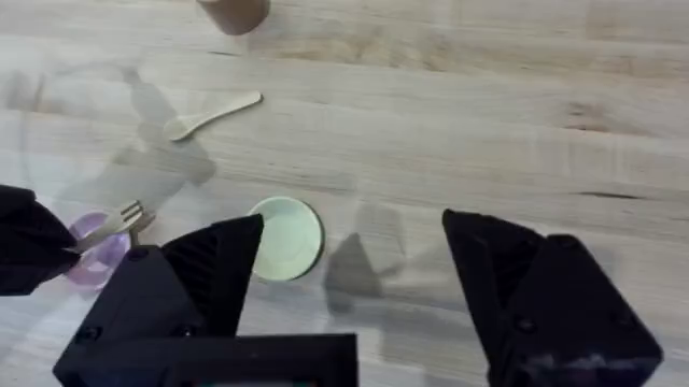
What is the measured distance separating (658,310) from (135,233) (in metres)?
0.49

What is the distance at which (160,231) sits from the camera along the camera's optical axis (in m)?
0.40

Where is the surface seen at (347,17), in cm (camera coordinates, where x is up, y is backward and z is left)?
(18.0, -41.5, 0.2)

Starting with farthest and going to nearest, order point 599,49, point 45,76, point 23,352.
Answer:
point 45,76, point 23,352, point 599,49

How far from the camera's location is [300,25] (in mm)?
421

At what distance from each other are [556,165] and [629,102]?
0.292ft

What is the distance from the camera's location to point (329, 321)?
1.189 feet

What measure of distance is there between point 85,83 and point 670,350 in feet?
2.06

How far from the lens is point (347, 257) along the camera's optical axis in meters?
0.37

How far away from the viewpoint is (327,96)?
0.40 m

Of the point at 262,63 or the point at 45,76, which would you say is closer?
the point at 262,63

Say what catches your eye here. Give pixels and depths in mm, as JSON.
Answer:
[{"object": "spoon", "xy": [210, 115], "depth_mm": 411}]

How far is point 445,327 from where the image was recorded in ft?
1.14

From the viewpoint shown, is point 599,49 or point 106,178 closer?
point 599,49

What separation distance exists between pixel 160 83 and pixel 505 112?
1.188 feet

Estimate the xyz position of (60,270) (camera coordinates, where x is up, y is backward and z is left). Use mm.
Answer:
(-70, -332, 243)

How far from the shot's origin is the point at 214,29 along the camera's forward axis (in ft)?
1.43

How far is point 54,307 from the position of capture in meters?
0.40
